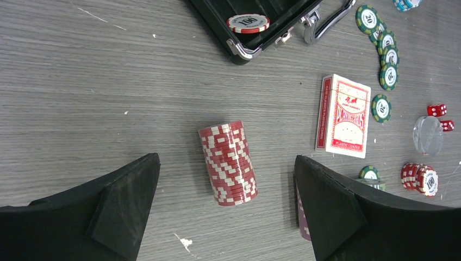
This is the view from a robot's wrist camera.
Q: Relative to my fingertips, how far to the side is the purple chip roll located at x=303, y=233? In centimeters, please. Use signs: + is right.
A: 7.9
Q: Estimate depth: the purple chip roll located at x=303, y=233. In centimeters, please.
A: 24.5
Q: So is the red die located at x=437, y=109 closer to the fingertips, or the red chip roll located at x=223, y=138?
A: red chip roll
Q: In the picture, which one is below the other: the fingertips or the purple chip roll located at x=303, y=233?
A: the purple chip roll located at x=303, y=233
